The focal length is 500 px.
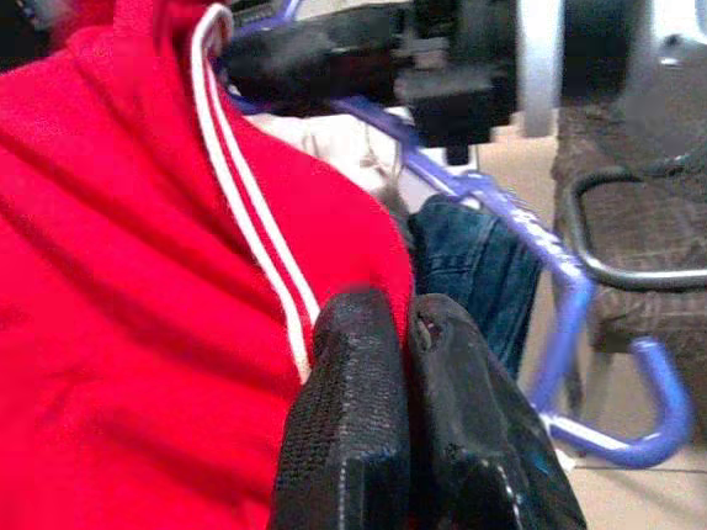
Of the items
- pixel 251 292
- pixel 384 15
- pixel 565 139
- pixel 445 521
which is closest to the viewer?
pixel 445 521

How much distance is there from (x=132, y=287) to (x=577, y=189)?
81.2 centimetres

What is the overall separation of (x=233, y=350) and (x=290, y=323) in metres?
0.02

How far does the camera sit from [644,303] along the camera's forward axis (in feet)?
2.17

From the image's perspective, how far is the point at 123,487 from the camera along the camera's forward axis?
135 mm

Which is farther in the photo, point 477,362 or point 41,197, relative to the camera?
point 41,197

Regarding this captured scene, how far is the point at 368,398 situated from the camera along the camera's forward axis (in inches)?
2.46

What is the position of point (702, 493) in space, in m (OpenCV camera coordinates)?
(0.563, 0.369, 0.799)

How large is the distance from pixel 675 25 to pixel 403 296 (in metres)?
0.12

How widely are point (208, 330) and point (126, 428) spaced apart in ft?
0.14

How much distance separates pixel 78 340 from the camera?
140 mm

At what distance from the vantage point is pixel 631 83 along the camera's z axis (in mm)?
157

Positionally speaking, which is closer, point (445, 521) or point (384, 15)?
point (445, 521)

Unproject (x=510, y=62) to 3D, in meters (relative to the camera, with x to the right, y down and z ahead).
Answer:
(0.049, -0.063, 0.157)

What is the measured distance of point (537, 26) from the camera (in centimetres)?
14.8

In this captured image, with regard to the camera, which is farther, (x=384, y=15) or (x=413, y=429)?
(x=384, y=15)

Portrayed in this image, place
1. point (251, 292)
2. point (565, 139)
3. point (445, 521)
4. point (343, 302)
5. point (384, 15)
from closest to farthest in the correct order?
point (445, 521), point (343, 302), point (251, 292), point (384, 15), point (565, 139)

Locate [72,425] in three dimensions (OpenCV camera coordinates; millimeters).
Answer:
(-79, 45, 140)

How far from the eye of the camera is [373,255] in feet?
0.35

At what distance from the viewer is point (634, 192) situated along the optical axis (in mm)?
782

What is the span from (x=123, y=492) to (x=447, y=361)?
111 millimetres

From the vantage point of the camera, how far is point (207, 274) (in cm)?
12.8
